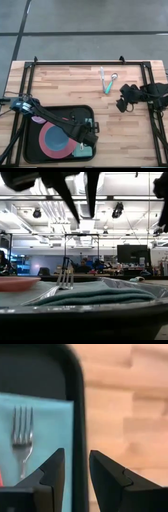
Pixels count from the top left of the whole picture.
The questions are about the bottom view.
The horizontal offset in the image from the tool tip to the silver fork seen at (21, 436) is 2.6 inches to the left.
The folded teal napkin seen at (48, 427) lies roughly 4.3 inches from the fingertips.
